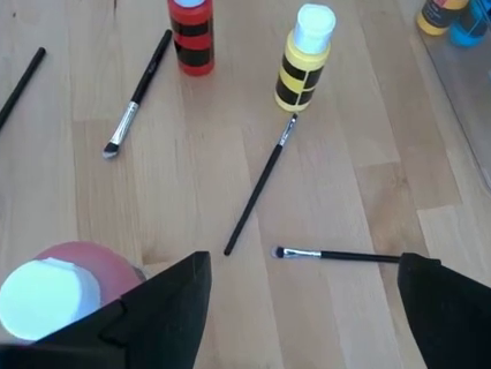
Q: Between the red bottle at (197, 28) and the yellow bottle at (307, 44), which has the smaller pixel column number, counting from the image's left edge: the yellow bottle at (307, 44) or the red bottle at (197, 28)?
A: The red bottle
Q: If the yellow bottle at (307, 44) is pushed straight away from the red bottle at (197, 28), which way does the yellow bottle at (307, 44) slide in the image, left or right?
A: Right
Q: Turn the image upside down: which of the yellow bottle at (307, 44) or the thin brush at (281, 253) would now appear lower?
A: The yellow bottle
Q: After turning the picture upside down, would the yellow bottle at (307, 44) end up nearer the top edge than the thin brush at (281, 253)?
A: No
